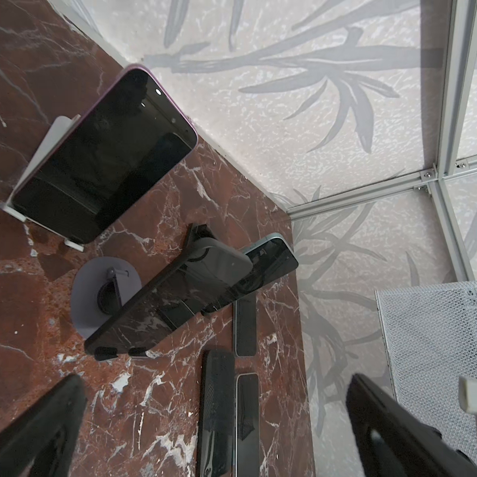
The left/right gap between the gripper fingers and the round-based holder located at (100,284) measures 0.12m left.
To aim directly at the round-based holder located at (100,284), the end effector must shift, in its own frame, down.
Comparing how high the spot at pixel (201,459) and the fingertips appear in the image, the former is lower.
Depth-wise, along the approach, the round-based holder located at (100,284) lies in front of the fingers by 0.17m.
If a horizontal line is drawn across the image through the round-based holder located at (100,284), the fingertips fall below it.
